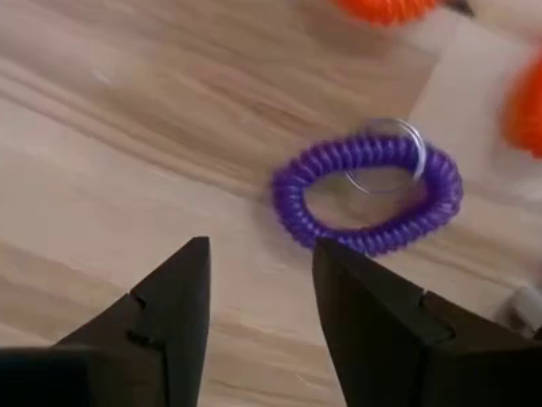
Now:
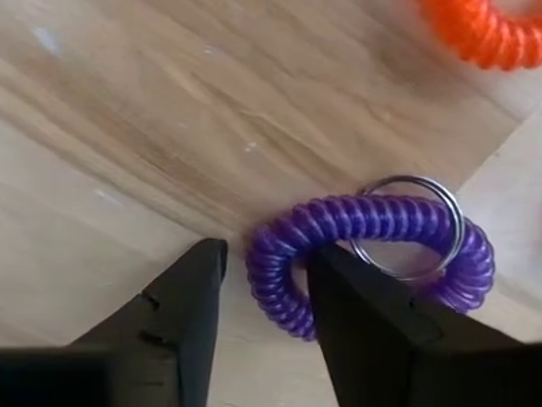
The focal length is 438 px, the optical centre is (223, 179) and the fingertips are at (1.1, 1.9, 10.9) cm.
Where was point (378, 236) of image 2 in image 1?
[362, 164]
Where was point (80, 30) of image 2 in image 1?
[120, 66]
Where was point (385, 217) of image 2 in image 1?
[365, 150]
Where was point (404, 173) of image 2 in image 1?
[368, 116]
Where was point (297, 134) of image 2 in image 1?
[277, 103]
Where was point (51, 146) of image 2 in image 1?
[113, 144]
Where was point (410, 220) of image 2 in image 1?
[384, 149]
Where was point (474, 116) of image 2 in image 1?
[400, 61]
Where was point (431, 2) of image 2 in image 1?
out of view
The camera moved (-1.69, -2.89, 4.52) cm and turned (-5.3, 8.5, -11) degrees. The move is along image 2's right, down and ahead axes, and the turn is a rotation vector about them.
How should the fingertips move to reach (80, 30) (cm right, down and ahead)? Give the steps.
Same point in image 1: (120, 66)
Lens distortion: small
With the camera's turn undone = (120, 66) rotated by (5.3, -8.5, 11) degrees = (74, -10)
Disparity in y = -10 - 30 = -40 px
Pixels from centre = -10 - 179 = -189 px
Depth = (focal length * move down - pixels from centre * move ahead) / disparity = (438 * (-2.89) - (-189) * 4.52) / (-40) = (-1265.82 - (-854.28)) / (-40) = -411.54 / (-40) = 10.3 cm
Right of the camera = (x - centre x) * depth / focal length = (80 - 223) * 10.3 / 438 = -3.4 cm
Down from the camera = (y - centre y) * depth / focal length = (30 - 179) * 10.3 / 438 = -3.5 cm
From the fingertips = (right, down, depth) - fingertips = (-3.4, -3.5, 10.3) - (1.1, 1.9, 10.9) = (-4.5, -5.4, -0.6) cm
Would closing now pinch that exact spot? no
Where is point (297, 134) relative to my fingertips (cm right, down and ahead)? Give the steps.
Same point in image 1: (277, 103)
Lens distortion: small
With the camera's turn undone = (277, 103) rotated by (5.3, -8.5, 11) degrees = (230, 67)
Disparity in x = 230 - 297 = -67 px
Pixels from centre = 230 - 223 = 7 px
Depth = (focal length * move right - pixels from centre * move ahead) / disparity = (438 * (-1.69) - 7 * 4.52) / (-67) = (-740.22 - 31.64) / (-67) = -771.86 / (-67) = 11.5 cm
Right of the camera = (x - centre x) * depth / focal length = (297 - 223) * 11.5 / 438 = 1.9 cm
Down from the camera = (y - centre y) * depth / focal length = (134 - 179) * 11.5 / 438 = -1.2 cm
From the fingertips = (right, down, depth) - fingertips = (1.9, -1.2, 11.5) - (1.1, 1.9, 10.9) = (0.8, -3.1, 0.6) cm
Would closing now pinch that exact spot? no
